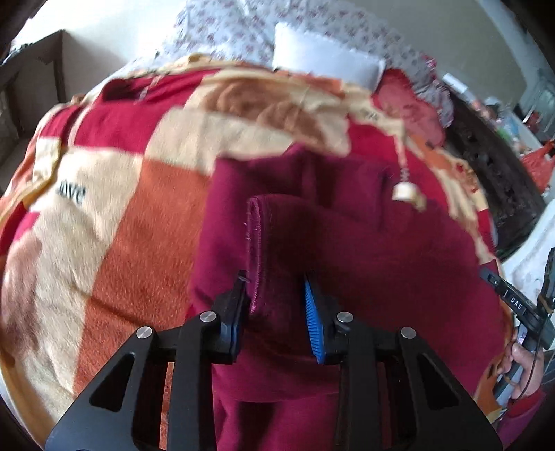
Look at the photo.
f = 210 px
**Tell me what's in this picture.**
A maroon garment lies crumpled on a patterned red, orange and cream blanket, with pillows behind it and dark gripper fingers in the foreground.

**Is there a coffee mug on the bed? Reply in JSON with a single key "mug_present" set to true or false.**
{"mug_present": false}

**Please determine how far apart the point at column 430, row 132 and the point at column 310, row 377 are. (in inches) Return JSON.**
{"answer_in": 35.3}

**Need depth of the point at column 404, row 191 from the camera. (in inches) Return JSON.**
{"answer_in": 7.9}

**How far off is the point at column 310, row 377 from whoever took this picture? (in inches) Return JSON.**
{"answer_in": 4.2}

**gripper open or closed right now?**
Open

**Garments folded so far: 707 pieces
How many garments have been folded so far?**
707 pieces

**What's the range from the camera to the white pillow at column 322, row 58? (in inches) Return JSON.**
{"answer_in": 19.5}

